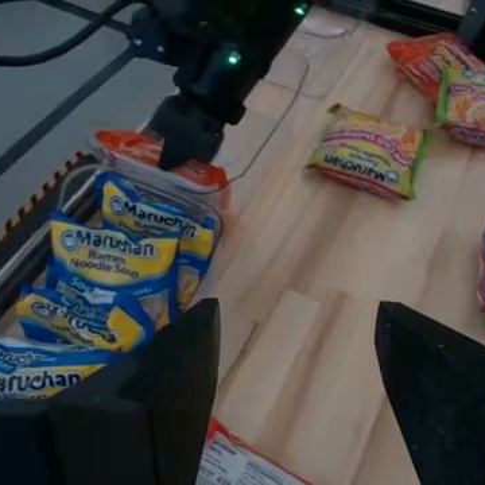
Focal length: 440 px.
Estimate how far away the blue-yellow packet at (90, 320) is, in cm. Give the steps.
True size ~ 11.3 cm
Endpoints: (17, 314), (152, 325)
Size in pixels = sqrt((152 - 17)**2 + (325 - 314)**2) = 135 px
Depth = focal length * true size / size in pixels = 440 * 11.3 / 135 = 36.8 cm
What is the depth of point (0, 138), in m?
1.71
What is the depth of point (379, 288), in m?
0.49
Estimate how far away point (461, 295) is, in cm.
48.8
